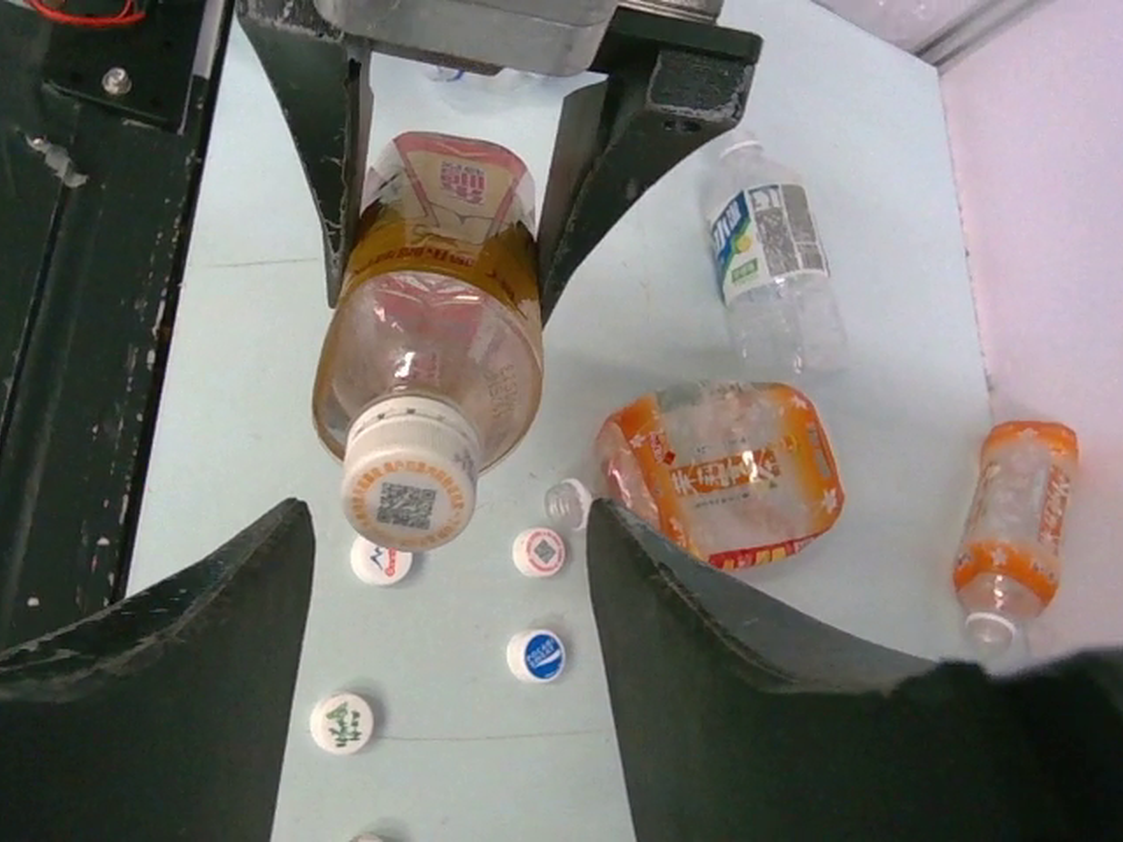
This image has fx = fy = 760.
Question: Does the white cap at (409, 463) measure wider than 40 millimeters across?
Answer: Nope

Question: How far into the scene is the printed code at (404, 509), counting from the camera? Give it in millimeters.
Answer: Roughly 163 millimeters.

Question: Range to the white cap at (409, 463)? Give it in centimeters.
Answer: The depth is 16 centimeters.

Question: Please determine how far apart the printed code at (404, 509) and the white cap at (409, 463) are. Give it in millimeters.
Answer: Around 12 millimeters.

